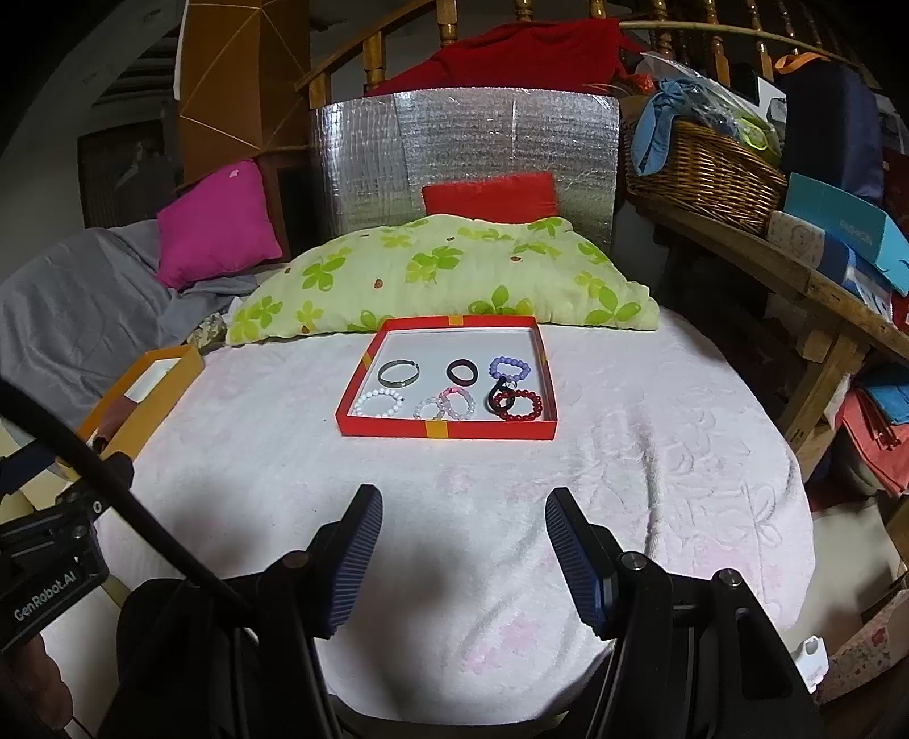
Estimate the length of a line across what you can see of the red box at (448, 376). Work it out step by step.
True span ≈ 28.7 cm
Edge pixels: (353, 375), (550, 378)
Span in the image = √((550 - 353)² + (378 - 375)²) = 197 px
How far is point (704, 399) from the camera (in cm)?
46.0
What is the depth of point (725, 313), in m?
0.81
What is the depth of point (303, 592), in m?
0.07
